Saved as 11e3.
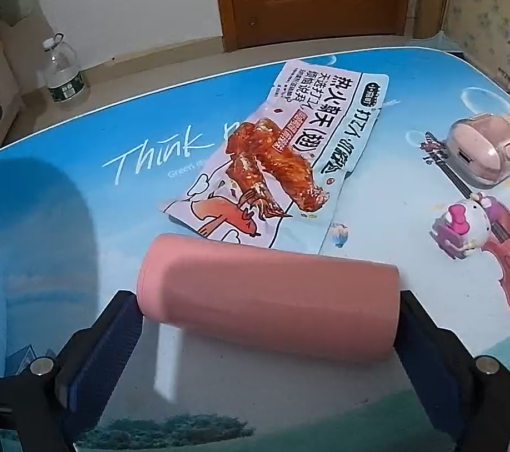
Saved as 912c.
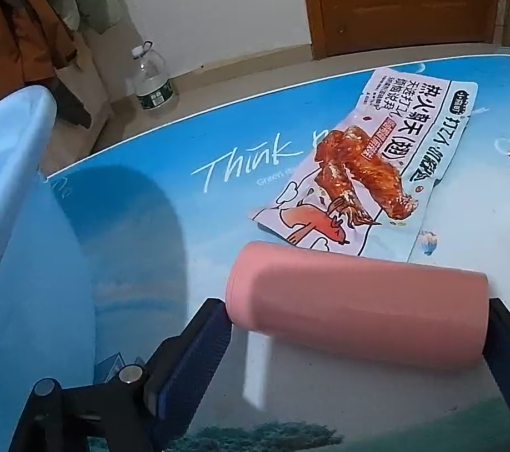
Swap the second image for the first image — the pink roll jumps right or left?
left
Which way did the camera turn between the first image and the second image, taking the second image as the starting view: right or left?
right
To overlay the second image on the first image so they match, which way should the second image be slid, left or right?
left
